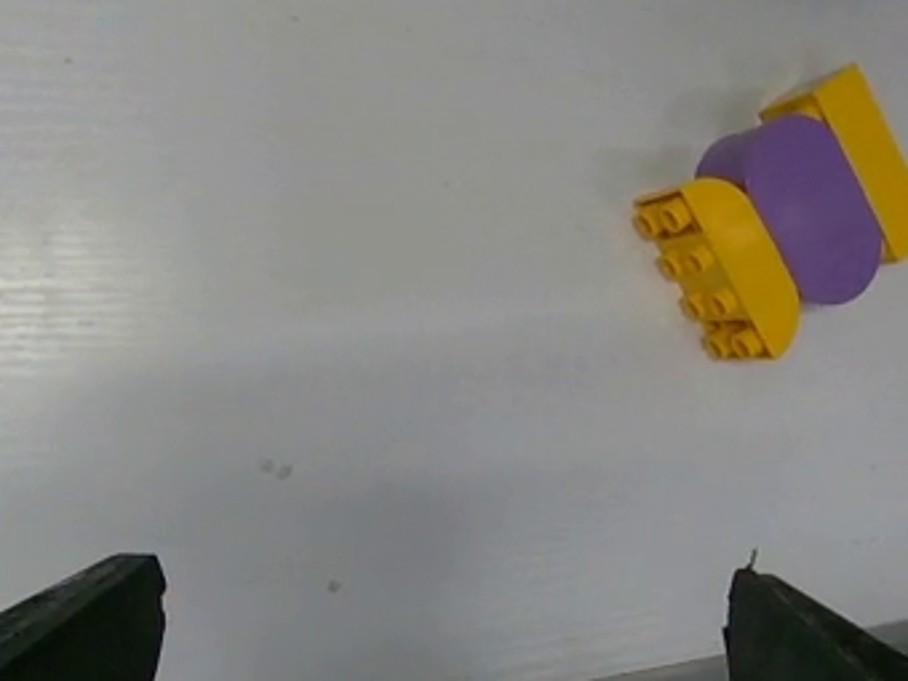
Holding the gripper in place, would the purple round lego @ (791, 166) need a rightward shift to come in line with it? no
fingertips to the left of the yellow plastic toy brick @ (709, 233)? yes
fingertips short of the yellow plastic toy brick @ (709, 233) after moving the gripper 0.1 metres forward? yes
